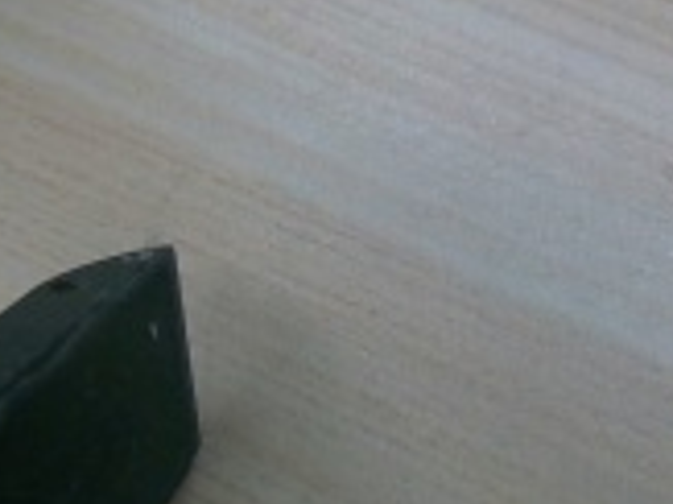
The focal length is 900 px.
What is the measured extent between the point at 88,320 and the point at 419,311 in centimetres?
4.2

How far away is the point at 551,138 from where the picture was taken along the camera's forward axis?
11.0 cm

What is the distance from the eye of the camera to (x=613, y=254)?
0.334 feet

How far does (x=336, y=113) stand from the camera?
11.8 cm

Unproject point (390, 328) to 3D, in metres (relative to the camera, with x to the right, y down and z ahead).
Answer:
(0.006, 0.009, 0.104)

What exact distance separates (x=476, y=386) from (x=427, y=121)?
0.117 feet

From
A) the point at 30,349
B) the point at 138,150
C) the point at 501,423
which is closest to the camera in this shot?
the point at 30,349

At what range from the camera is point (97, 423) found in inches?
2.90

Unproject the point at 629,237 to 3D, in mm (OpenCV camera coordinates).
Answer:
(35, -2, 102)

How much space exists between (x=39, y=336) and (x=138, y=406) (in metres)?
0.011

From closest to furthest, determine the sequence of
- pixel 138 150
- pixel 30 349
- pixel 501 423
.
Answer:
pixel 30 349 < pixel 501 423 < pixel 138 150

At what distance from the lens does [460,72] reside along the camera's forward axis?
0.117 meters

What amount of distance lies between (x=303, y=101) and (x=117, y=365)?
0.054m

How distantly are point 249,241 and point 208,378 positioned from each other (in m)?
0.017

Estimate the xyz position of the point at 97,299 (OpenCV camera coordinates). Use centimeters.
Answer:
(-1.8, 0.4, 7.6)

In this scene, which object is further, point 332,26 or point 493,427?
point 332,26

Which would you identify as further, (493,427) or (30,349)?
(493,427)

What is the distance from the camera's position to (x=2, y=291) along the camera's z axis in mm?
117

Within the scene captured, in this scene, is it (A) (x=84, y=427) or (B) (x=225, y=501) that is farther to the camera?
(B) (x=225, y=501)

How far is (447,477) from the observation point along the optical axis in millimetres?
95

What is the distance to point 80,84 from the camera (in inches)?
5.05

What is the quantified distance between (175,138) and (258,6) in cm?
2.3

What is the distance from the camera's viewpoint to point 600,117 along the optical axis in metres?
0.110
